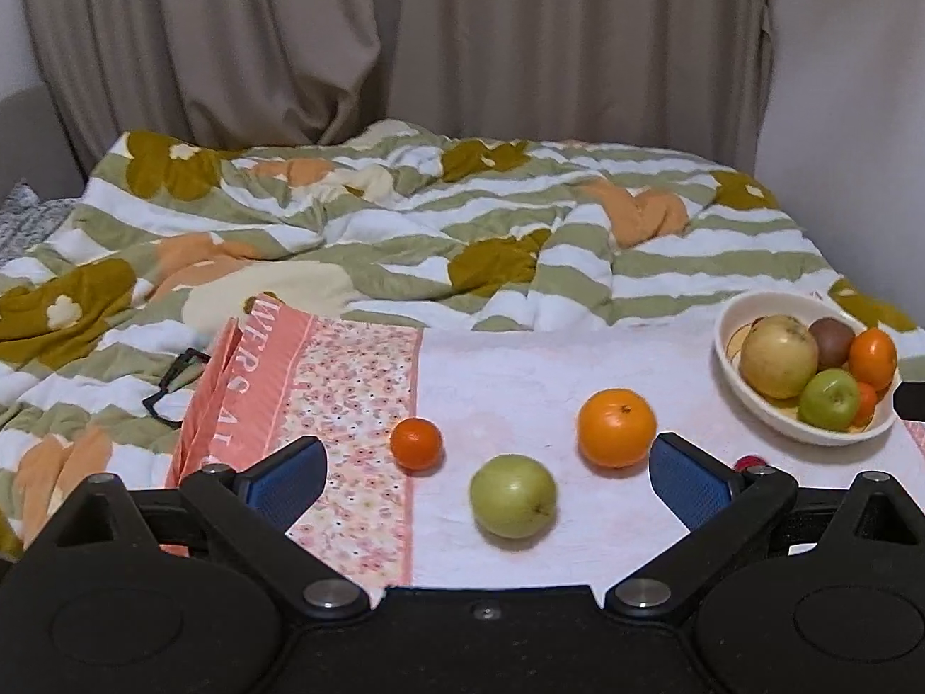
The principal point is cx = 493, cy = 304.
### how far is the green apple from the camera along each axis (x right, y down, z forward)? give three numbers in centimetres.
(1.5, 10.4, 30.5)

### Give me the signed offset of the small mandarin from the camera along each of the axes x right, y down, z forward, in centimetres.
(-5.0, 8.5, 35.6)

